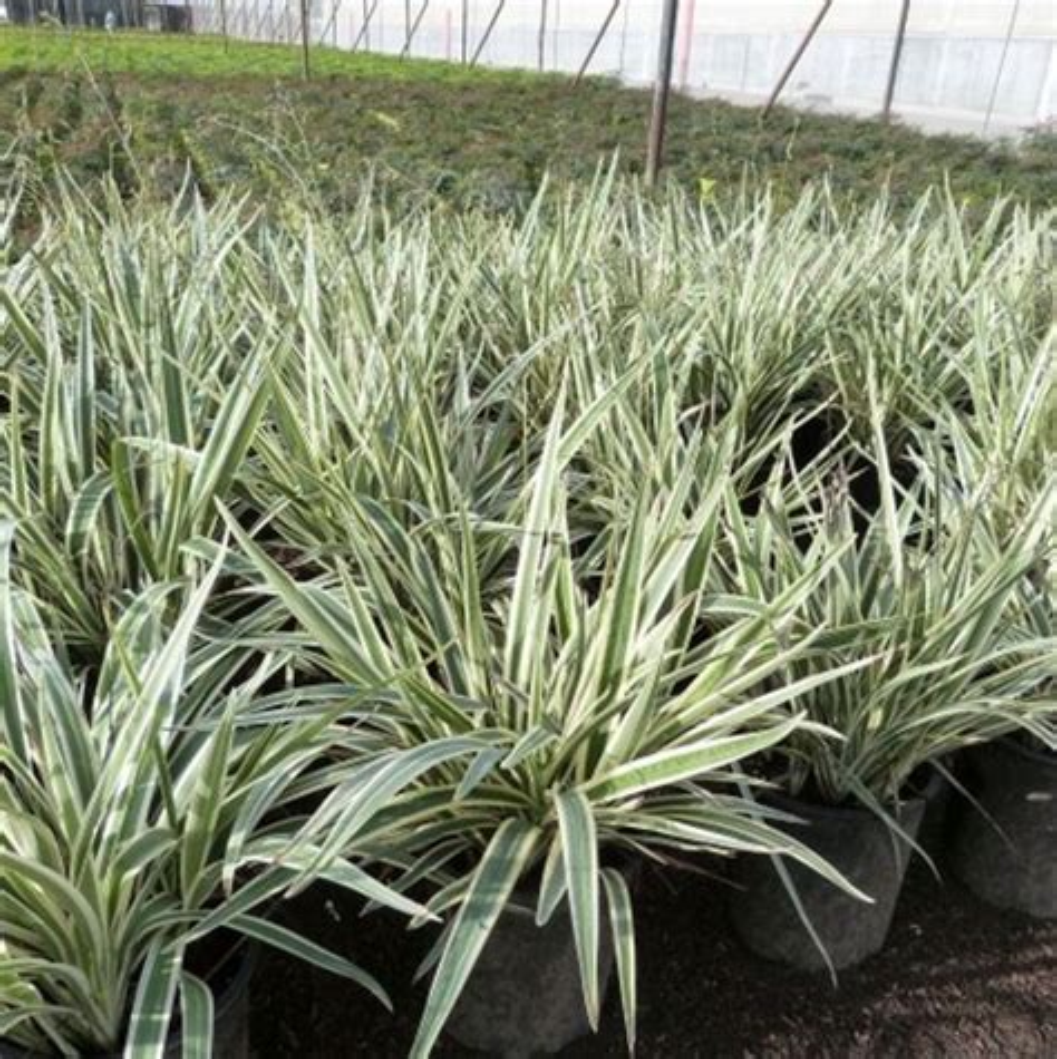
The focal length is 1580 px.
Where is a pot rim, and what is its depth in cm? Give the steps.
Position in the image: (839, 810)
Edge pixels: (763, 803), (924, 803)
Size in pixels = 924 - 763 = 161 px
True size: about 15.6 cm
Distance = focal length * true size / size in pixels = 1580 * 15.6 / 161 = 153.1 cm
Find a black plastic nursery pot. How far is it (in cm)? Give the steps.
Position in the image: (819, 895)
Edge pixels: (750, 948), (924, 805)
Size in pixels = sqrt((924 - 750)^2 + (948 - 805)^2) = 225 px
True size: about 22.2 cm
Distance = focal length * true size / size in pixels = 1580 * 22.2 / 225 = 155.9 cm
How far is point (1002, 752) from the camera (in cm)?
166.6
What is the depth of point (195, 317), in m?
1.988
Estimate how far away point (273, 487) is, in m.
1.777
